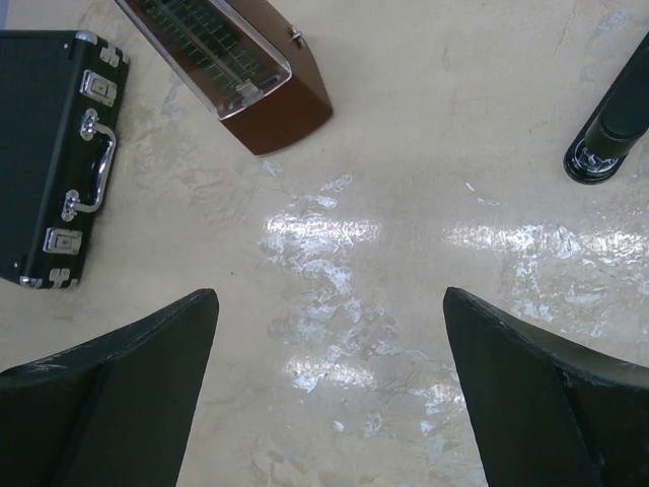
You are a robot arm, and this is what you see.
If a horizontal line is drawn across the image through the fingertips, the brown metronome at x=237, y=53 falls above it.
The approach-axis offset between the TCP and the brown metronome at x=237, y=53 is 22.2 cm.
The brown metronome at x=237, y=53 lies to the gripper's left.
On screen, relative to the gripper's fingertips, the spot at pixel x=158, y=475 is lower.
